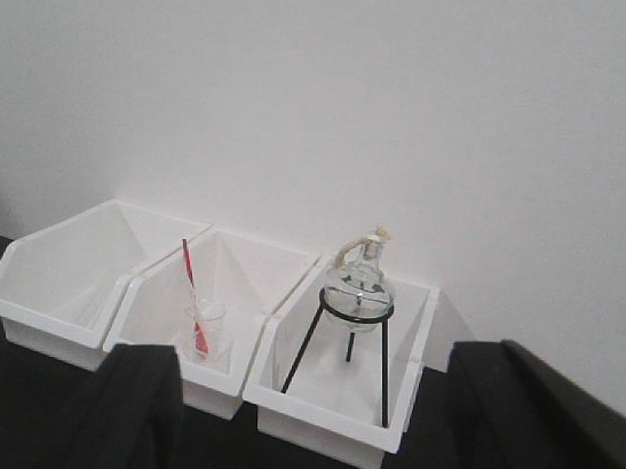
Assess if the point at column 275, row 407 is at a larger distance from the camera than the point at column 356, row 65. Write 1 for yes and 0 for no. 0
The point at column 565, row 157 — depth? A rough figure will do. 617 mm
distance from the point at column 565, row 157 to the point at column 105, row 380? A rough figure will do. 611 mm
